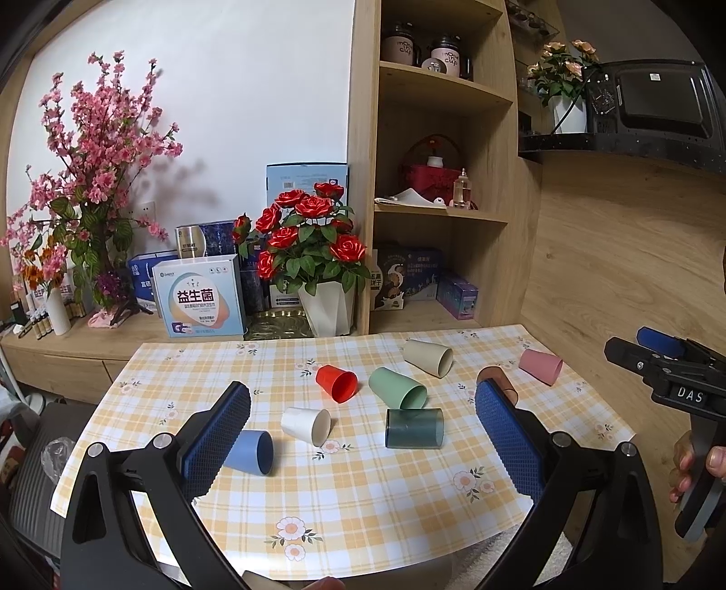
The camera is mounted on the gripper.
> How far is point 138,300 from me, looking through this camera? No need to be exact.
I'd estimate 86 centimeters.
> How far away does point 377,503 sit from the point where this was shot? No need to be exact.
About 32 centimeters from the camera.
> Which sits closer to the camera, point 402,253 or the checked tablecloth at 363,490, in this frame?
Going with the checked tablecloth at 363,490.
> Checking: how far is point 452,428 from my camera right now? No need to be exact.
About 46 centimeters from the camera.
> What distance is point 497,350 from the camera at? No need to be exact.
I'd say 72 centimeters.
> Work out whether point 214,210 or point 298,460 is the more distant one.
Point 214,210, by depth.
